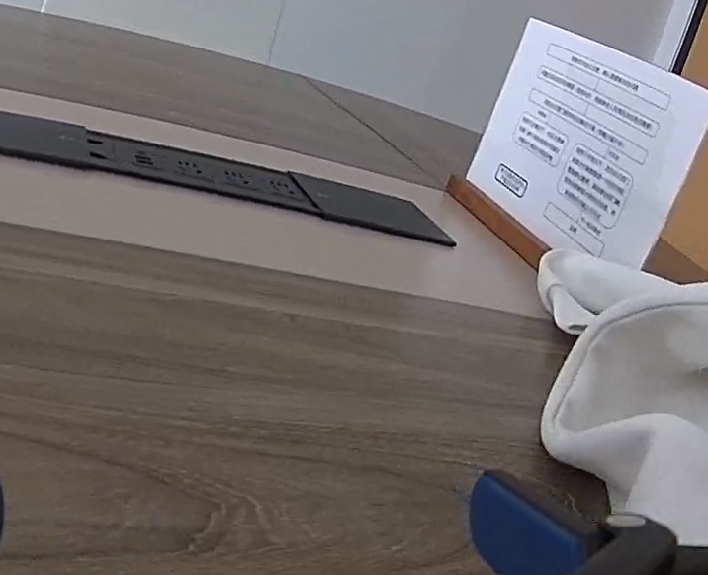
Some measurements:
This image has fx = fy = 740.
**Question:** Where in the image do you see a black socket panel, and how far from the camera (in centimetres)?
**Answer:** (172, 171), 50.3 centimeters

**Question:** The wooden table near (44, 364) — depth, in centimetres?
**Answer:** 26.4 centimeters

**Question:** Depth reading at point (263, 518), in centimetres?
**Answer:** 24.2 centimeters

